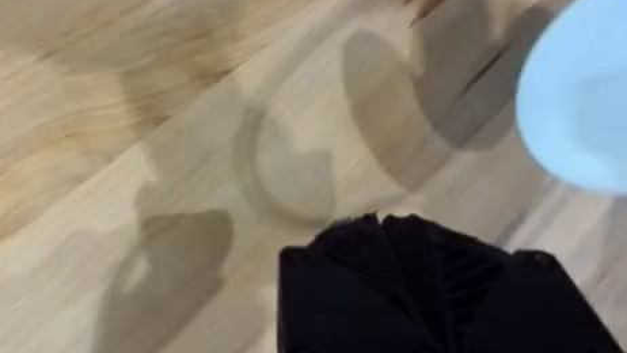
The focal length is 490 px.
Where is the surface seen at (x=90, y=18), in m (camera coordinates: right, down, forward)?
(-0.107, -0.076, 0.229)

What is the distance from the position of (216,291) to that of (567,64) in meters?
0.213

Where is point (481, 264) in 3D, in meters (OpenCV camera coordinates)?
(0.055, 0.029, 0.169)

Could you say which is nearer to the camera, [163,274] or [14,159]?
[14,159]

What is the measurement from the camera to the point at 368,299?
0.148 m

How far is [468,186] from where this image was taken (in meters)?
0.364

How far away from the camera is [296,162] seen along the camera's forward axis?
293 mm

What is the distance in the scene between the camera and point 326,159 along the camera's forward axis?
30.3cm

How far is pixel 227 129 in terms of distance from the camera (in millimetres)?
270

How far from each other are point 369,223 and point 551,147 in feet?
0.467

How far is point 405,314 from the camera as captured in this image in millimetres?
145

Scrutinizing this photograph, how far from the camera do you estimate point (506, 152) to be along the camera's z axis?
381mm

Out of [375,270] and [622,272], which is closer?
[375,270]

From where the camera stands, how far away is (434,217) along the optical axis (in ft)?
1.155

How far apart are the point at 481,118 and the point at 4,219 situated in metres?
0.306

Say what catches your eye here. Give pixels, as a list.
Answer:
- blue plate (624, 78)

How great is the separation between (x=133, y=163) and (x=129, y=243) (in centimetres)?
4.2

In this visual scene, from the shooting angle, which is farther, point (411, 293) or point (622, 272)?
point (622, 272)
